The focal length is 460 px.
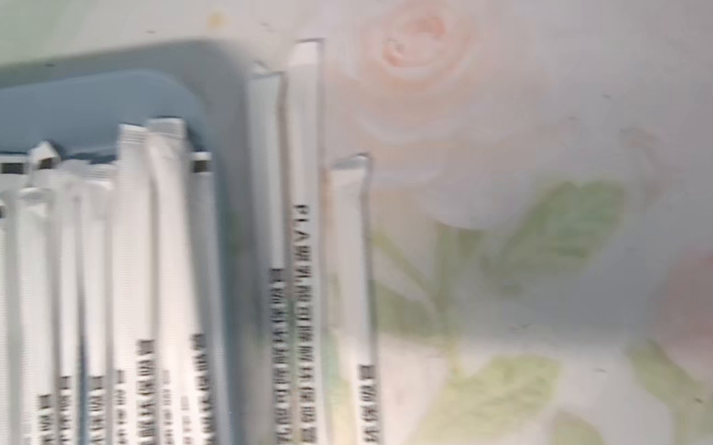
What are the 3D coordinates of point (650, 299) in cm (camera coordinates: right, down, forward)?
(11.2, 2.9, 19.6)

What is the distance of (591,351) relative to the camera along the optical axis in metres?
0.19

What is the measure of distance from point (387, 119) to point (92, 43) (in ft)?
0.46

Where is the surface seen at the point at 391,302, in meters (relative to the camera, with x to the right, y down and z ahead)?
(0.013, 0.031, 0.192)

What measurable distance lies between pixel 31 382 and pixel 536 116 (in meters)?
0.23

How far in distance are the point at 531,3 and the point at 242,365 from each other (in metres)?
0.19

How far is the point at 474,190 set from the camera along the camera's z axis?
200 mm

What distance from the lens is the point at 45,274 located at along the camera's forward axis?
182mm

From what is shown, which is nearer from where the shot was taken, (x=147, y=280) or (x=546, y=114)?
(x=147, y=280)

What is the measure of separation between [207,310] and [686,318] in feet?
0.62

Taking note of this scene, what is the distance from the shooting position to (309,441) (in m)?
0.18

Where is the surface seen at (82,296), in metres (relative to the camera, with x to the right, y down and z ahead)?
(-0.119, 0.030, 0.185)

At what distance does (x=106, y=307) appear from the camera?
0.600ft

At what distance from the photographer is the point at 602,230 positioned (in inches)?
7.85

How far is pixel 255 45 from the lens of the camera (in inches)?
8.19

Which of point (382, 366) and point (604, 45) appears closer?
point (382, 366)

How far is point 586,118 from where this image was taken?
0.21m

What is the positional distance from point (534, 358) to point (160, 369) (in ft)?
0.50

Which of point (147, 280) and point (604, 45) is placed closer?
point (147, 280)

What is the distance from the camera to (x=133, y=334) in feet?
0.59

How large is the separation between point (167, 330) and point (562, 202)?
16.8 cm
